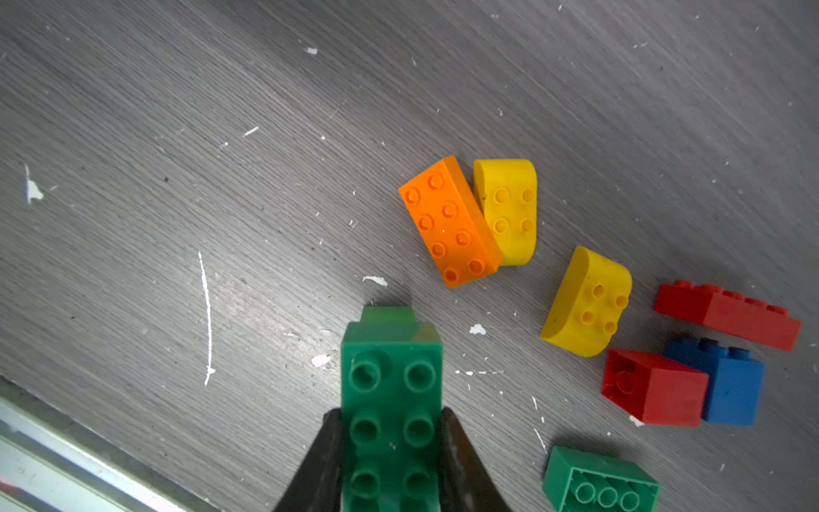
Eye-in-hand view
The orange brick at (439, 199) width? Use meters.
0.035m.
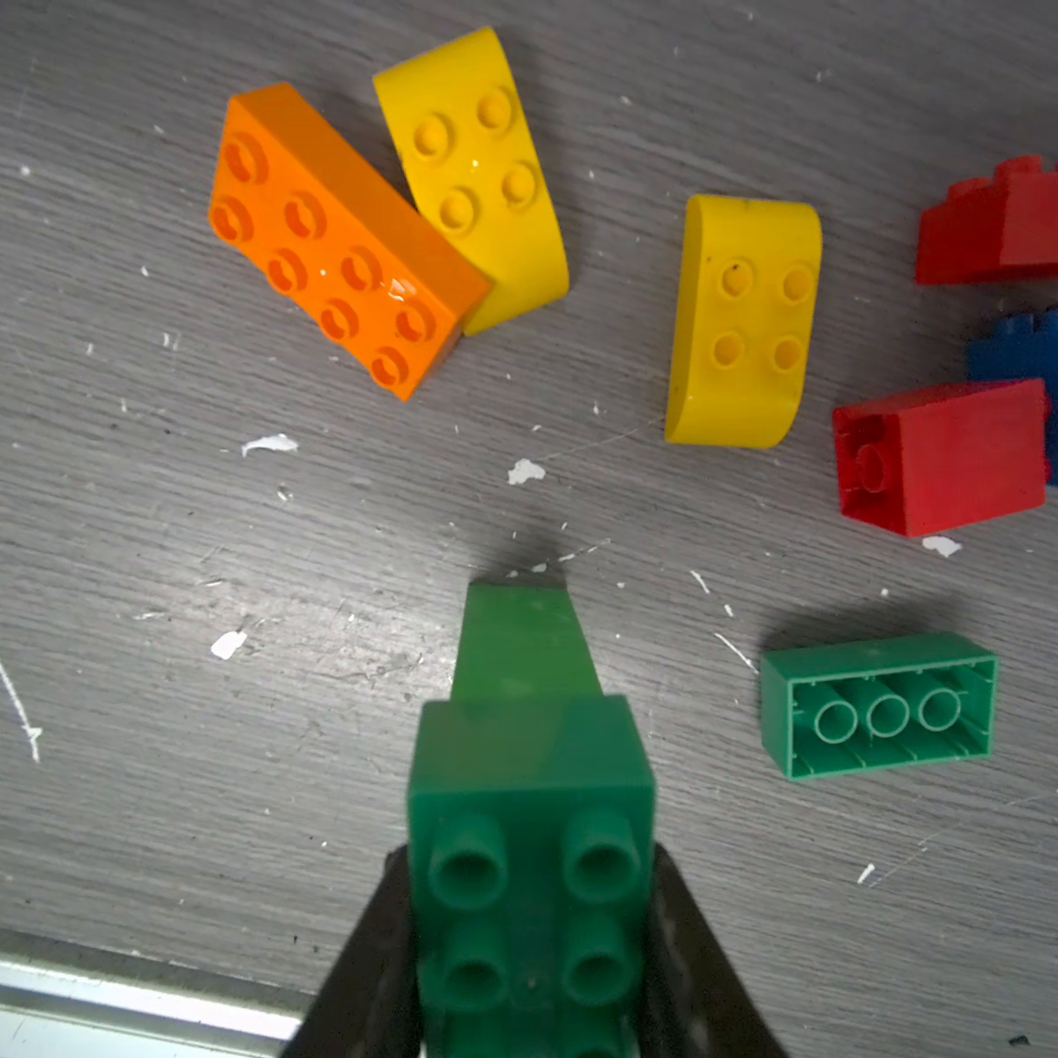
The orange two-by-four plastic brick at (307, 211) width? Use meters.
0.037m.
